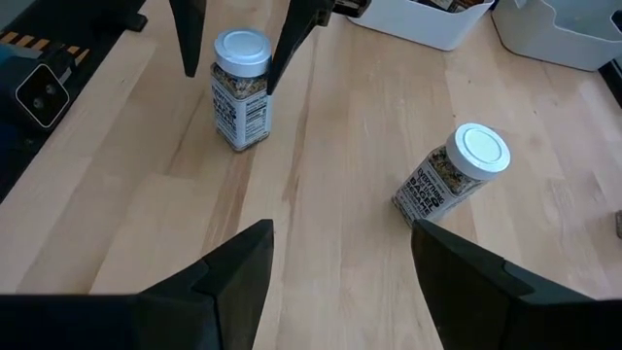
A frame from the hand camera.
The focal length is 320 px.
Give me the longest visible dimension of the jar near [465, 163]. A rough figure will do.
0.11 m
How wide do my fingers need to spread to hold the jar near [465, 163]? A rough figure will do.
0.05 m
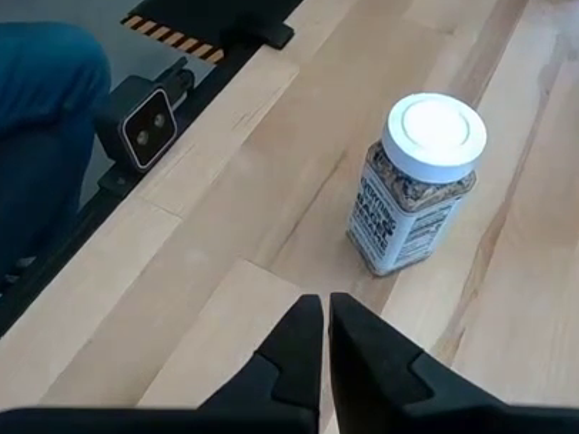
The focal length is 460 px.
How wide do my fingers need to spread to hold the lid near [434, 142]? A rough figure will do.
0.04 m
